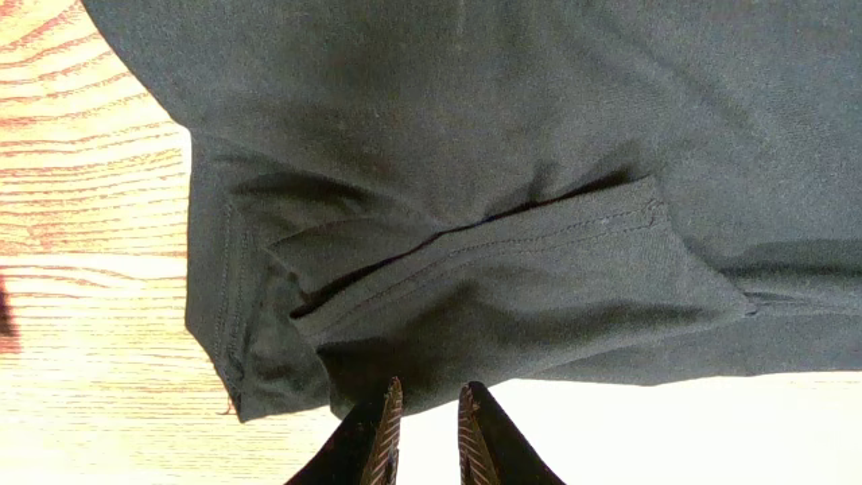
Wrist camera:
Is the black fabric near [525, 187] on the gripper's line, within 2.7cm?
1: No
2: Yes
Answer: 1
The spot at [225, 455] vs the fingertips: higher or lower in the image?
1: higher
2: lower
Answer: 2
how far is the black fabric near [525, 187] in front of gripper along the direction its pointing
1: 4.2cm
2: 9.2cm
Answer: 2
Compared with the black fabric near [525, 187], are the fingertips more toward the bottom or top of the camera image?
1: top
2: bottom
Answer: 2
